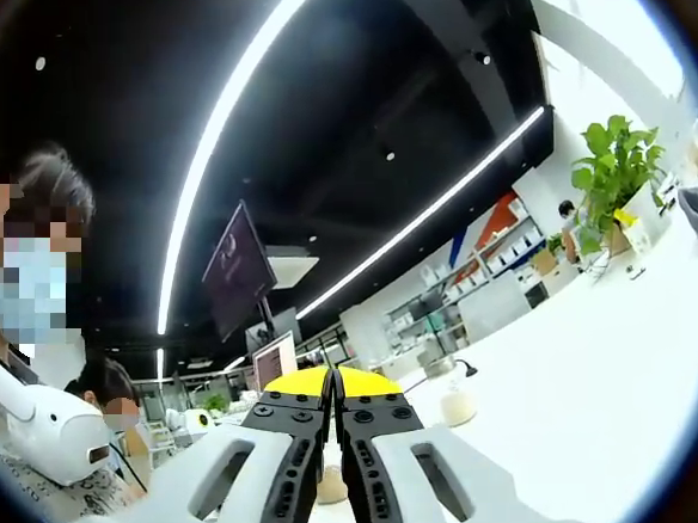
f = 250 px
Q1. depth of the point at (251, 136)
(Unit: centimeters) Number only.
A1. 202

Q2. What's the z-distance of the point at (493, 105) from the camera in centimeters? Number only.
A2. 259

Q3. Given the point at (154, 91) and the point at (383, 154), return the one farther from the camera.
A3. point at (383, 154)

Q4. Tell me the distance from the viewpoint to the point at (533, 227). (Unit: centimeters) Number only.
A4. 395

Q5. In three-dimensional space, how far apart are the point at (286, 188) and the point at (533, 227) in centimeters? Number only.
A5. 452

